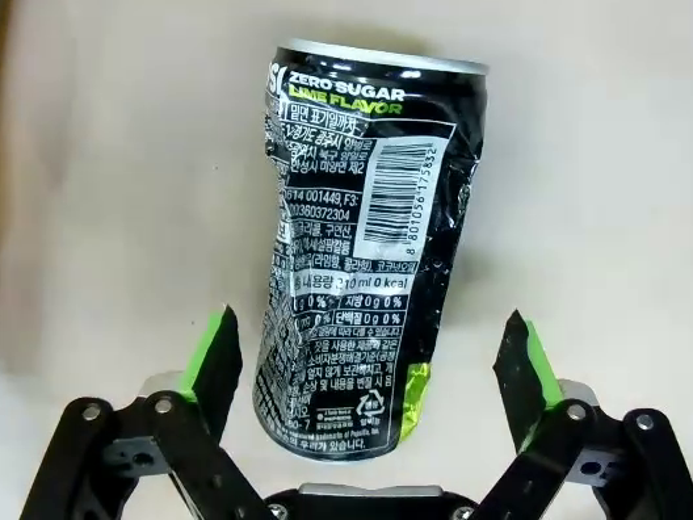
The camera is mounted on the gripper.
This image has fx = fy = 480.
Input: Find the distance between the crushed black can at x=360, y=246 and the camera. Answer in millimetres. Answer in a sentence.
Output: The distance from the camera to the crushed black can at x=360, y=246 is 105 millimetres.
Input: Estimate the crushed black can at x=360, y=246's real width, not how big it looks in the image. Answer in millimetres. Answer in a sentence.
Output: Measured across, the crushed black can at x=360, y=246 comes to 42 millimetres.
